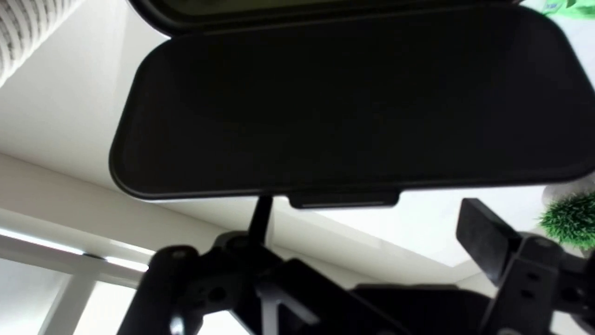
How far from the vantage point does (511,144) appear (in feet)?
0.453

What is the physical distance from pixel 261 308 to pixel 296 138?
7.7cm

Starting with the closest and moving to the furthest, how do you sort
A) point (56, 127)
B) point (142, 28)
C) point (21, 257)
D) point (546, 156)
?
point (546, 156), point (142, 28), point (56, 127), point (21, 257)

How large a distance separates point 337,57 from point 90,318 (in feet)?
2.962

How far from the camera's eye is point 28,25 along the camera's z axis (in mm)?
200

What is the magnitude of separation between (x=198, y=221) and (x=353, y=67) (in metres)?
0.786

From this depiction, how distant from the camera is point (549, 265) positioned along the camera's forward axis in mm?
98

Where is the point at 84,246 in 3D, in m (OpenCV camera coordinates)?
(-0.499, 0.181, 0.794)

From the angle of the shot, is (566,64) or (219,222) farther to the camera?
(219,222)

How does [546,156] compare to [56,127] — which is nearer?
[546,156]

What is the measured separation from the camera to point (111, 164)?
162mm

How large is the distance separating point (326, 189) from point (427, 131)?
0.051 metres

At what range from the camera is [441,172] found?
136 mm

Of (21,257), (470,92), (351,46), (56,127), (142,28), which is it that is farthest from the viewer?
(21,257)

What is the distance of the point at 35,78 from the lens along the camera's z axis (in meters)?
0.556

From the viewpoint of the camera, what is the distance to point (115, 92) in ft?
1.849

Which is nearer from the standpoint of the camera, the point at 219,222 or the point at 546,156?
the point at 546,156

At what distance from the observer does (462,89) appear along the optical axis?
0.515 feet

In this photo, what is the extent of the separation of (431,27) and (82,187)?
82.2 centimetres

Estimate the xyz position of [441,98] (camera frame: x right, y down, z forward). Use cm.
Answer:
(6.5, -3.2, 15.5)

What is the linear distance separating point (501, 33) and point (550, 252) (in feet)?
0.387

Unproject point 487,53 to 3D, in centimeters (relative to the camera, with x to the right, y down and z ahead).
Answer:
(9.2, -5.7, 16.7)

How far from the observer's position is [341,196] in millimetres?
137
